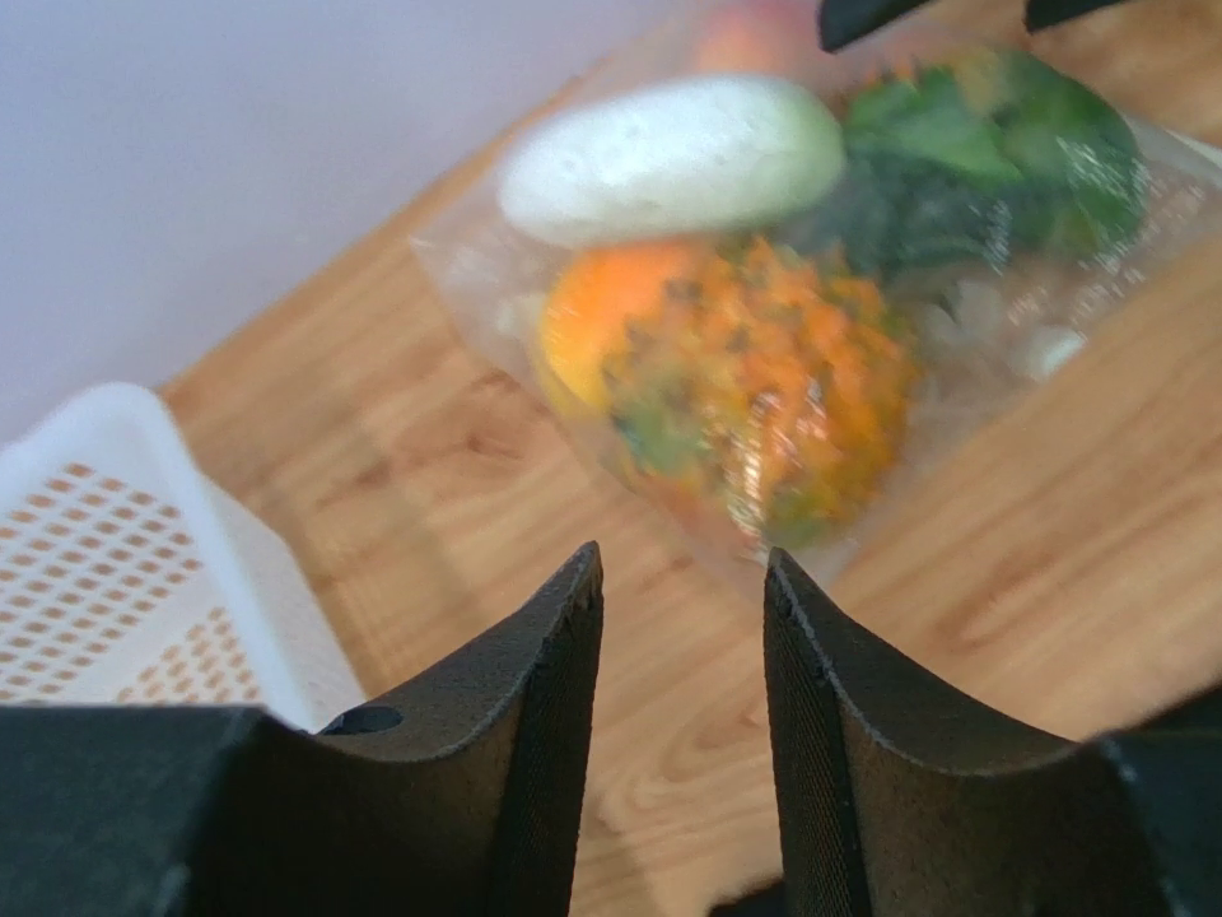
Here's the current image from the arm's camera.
- Would someone who claims the bag at <802, 243> lies right of the image centre be mistaken?
= no
- Sweeping your eyes across from the right edge, would the bag at <802, 243> be seen before or after the midpoint?
= before
